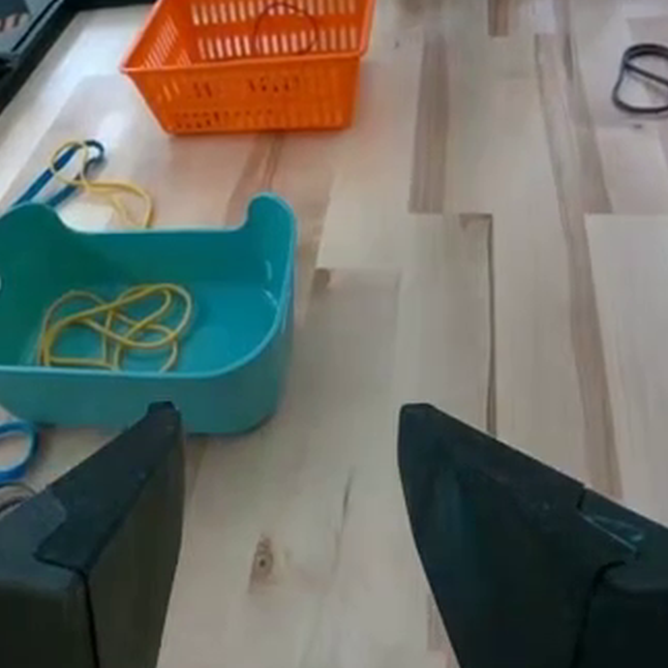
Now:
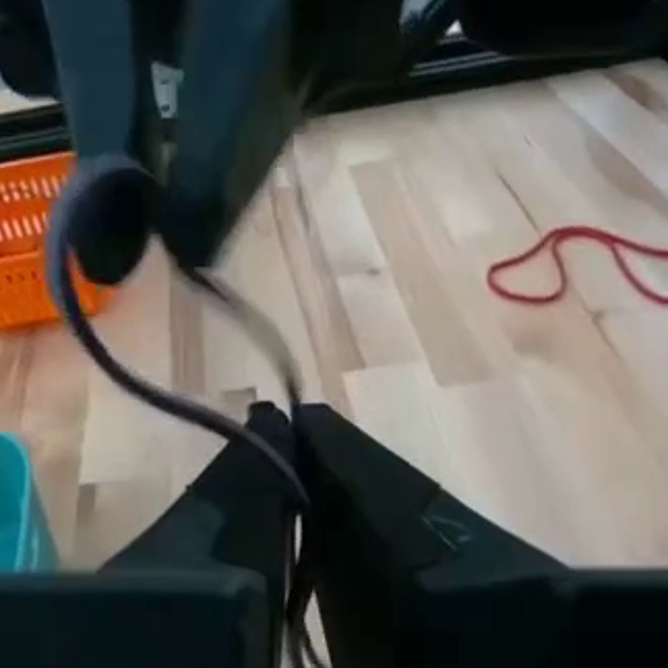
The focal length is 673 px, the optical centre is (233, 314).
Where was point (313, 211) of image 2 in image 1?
[579, 61]
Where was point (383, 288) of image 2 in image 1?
[646, 143]
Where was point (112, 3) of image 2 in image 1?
moved
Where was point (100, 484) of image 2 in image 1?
[334, 271]
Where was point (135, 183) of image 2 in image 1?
moved
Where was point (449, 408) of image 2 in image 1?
out of view
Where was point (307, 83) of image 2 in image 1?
moved
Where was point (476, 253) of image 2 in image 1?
out of view
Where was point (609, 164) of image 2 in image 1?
out of view
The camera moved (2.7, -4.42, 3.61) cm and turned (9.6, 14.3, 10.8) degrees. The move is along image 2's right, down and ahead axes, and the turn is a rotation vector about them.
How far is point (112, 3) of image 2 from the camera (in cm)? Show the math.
In image 1: it moved, so can't triangulate
Estimated depth ~ 7.9 cm
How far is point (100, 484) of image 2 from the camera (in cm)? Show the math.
In image 1: (334, 271)
Lens distortion: small
Corrected for the turn = (334, 271) rotated by (-9.6, -14.3, -10.8) degrees = (167, 382)
Parallax in y = 382 - 484 = -102 px
Pixels from centre = 382 - 314 = 68 px
Depth = (focal length * move down - pixels from centre * move ahead) / parallax = (673 * (-4.42) - 68 * 3.61) / (-102) = (-2974.66 - 245.48) / (-102) = -3220.14 / (-102) = 31.6 cm
